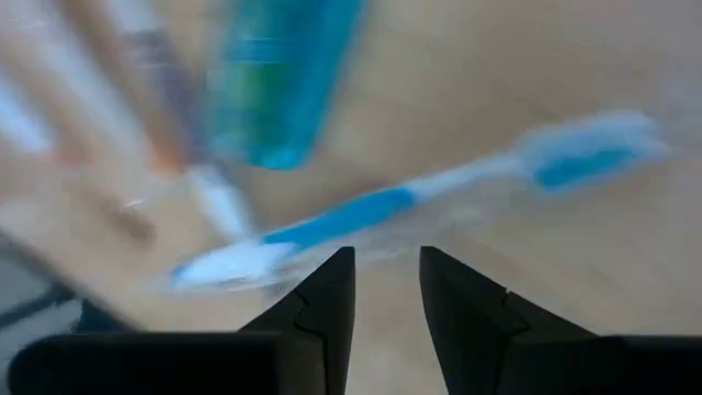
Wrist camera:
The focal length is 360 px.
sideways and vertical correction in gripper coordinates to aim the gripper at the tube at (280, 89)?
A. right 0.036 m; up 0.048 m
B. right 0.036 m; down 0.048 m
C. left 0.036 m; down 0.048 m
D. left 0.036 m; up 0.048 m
D
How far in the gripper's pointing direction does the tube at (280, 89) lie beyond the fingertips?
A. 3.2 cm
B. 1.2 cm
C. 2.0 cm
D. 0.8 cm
A
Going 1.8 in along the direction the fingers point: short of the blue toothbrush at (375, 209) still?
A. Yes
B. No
B
